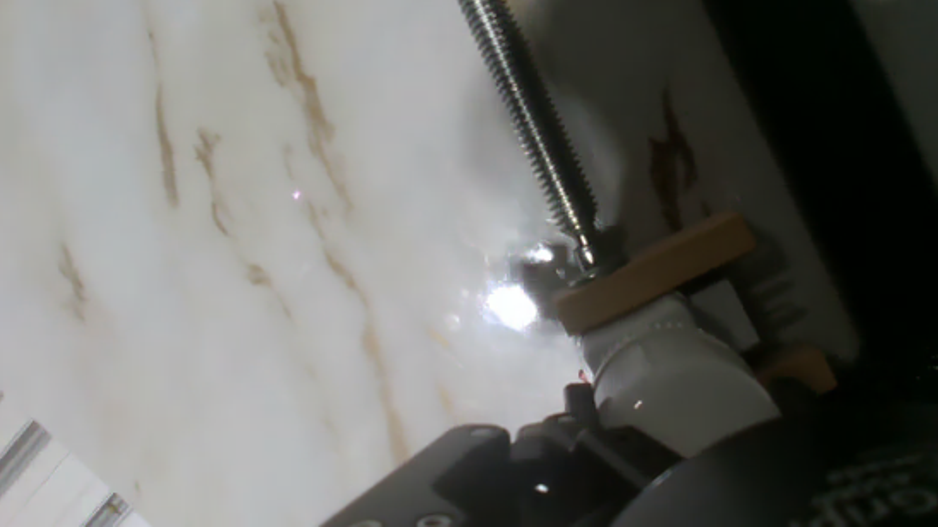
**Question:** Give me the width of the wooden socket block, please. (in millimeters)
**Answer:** 16 mm

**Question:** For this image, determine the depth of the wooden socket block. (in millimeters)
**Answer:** 255 mm

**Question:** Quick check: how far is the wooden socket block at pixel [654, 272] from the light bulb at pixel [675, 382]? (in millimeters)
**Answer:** 67 mm

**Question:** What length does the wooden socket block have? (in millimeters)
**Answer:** 69 mm

